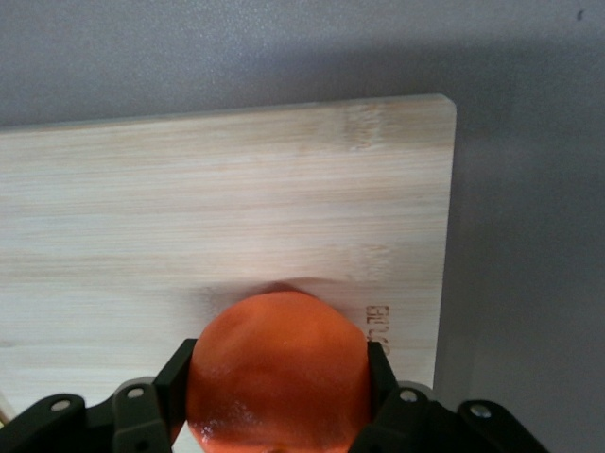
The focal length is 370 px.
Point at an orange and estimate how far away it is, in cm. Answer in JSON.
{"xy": [278, 382], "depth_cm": 11.8}
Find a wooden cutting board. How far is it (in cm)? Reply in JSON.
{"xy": [142, 226], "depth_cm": 15.6}
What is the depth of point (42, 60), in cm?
14.3
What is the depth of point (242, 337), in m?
0.13
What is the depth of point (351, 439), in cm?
11.9
